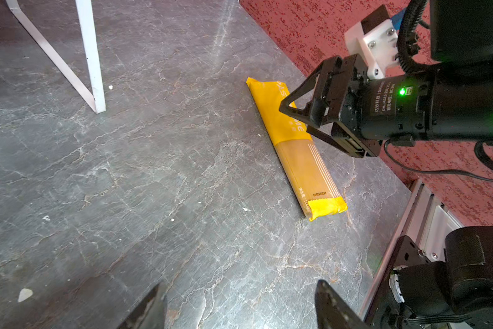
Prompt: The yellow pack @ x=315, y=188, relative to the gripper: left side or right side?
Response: right

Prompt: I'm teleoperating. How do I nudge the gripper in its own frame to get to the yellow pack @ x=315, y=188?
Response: 11.8 cm to the right, 7.8 cm down, 21.7 cm forward

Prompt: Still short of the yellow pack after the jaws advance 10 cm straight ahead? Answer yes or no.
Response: yes

